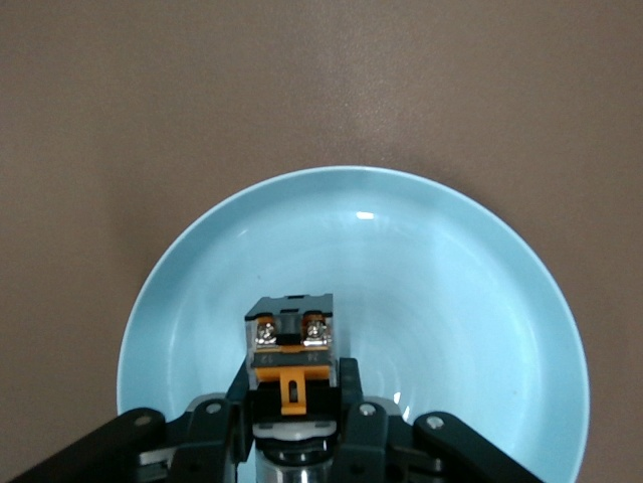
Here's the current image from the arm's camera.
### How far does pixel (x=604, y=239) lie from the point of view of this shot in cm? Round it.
~16 cm

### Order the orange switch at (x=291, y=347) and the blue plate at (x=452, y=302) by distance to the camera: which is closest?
the orange switch

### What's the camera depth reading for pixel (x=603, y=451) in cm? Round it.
~17 cm

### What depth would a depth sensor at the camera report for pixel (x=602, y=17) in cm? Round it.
~16 cm

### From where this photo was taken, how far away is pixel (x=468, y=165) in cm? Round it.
~16 cm

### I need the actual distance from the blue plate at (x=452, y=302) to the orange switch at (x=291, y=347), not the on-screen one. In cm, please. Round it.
~8 cm

